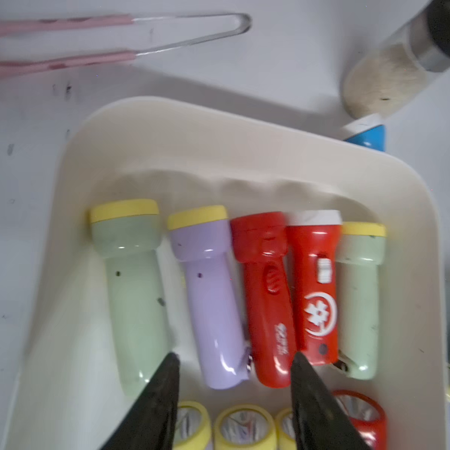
If the photo were rotated 180 degrees, which side of the lilac flashlight located at x=213, y=304 would the white-headed red flashlight located at x=314, y=296 be on, left or right?
left
For someone facing the lens head-on, which arm, left or right, could reach the white-headed red flashlight located at x=314, y=296 without crossing their body?
left
